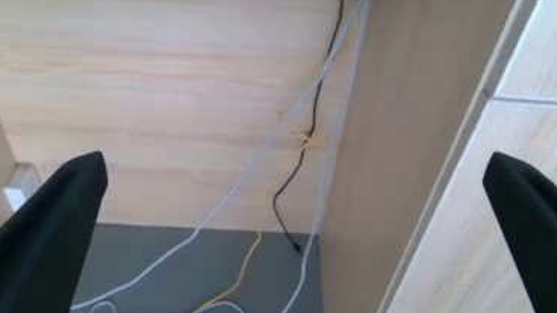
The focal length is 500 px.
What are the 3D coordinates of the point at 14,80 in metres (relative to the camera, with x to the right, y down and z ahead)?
(-0.512, -0.144, 0.995)

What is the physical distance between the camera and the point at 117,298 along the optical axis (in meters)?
1.130

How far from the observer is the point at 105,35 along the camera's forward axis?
3.060 feet

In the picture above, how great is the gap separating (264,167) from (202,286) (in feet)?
1.024

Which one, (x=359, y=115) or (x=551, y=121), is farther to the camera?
(x=359, y=115)

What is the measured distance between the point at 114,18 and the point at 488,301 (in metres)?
0.745

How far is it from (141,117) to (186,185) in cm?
20.6

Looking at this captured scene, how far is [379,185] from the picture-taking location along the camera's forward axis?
0.749 metres

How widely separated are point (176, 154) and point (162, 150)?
0.102ft

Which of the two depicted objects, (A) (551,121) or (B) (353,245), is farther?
(B) (353,245)

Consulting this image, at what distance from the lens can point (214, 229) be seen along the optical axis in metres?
1.273

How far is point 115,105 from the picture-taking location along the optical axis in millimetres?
1033

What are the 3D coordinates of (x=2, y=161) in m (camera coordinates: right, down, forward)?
(-0.578, 0.012, 1.062)

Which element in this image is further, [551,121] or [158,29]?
[158,29]

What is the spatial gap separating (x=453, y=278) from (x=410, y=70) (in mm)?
258

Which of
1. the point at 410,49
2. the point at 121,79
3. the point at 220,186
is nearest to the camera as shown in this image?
the point at 410,49

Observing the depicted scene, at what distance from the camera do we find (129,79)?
0.994 m

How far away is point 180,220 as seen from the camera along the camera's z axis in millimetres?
1265

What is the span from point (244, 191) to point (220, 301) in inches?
10.13

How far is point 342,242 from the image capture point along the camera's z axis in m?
0.989

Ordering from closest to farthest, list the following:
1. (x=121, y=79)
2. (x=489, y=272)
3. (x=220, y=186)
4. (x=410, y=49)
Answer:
(x=489, y=272) < (x=410, y=49) < (x=121, y=79) < (x=220, y=186)

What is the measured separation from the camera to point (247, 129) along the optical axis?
3.519 ft

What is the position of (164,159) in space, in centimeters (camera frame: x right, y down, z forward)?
(-25.1, 1.1, 112.8)
